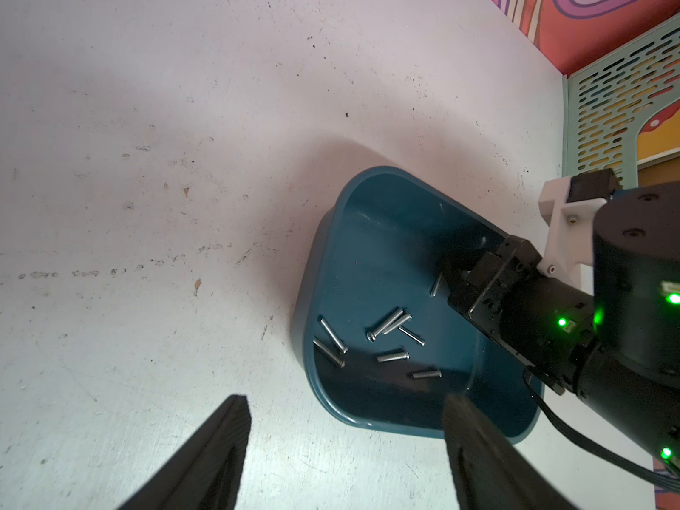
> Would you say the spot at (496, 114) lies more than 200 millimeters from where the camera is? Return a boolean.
True
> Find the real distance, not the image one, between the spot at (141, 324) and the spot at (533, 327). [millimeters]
258 millimeters.
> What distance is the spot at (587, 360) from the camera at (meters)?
0.165 meters.
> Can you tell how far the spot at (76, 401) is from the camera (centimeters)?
16.5 centimeters.
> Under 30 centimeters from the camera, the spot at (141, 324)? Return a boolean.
True
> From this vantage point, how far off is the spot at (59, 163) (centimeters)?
17.2 centimeters.
